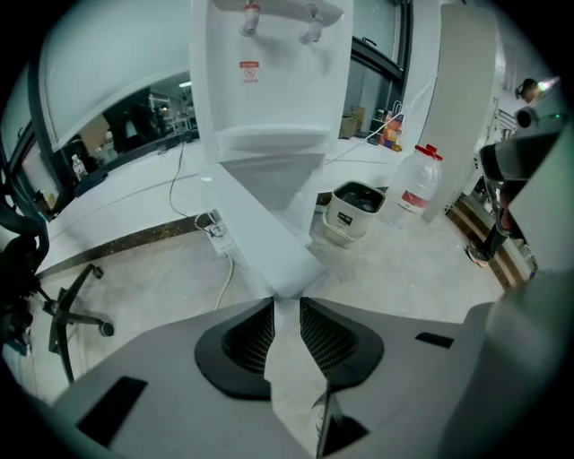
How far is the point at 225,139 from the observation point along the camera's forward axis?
0.197 metres

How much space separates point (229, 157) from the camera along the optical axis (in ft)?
0.735

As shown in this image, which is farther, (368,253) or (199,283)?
(368,253)

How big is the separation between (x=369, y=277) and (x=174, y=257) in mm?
850

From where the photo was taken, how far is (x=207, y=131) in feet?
0.592

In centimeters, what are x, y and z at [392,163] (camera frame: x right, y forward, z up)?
(77.5, 77.8, 48.6)

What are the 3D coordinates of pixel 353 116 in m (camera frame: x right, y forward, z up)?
(0.386, 0.587, 0.652)

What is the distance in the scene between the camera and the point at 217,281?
454 millimetres

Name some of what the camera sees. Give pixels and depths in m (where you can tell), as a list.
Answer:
- water bottle (417, 184)
- white bin (352, 211): 0.454 m
- power strip (216, 229): 0.597 m
- white water dispenser (270, 82)

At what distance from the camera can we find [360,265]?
0.527 metres

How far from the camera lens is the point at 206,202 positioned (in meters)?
0.551

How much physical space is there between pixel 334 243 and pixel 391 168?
79.2 centimetres

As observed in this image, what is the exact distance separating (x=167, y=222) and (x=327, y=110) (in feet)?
2.479

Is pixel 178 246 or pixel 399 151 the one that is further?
pixel 399 151

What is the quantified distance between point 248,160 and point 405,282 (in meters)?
0.746

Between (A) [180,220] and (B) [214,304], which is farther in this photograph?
(A) [180,220]

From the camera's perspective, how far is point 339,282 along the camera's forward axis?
1.560 ft

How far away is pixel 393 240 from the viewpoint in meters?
0.629
